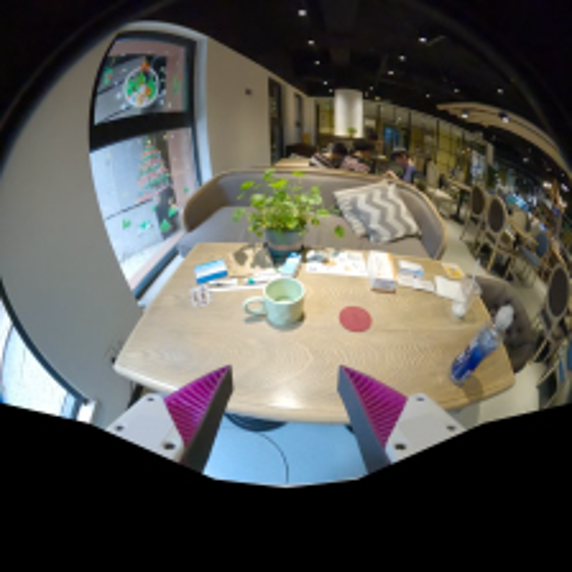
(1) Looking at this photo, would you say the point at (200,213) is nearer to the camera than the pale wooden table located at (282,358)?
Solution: no
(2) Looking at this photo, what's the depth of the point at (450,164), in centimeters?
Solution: 453.1
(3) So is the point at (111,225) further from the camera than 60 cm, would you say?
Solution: yes
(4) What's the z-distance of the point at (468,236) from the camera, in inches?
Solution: 111.9
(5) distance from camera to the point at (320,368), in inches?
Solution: 18.2
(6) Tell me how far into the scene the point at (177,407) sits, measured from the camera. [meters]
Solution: 0.088
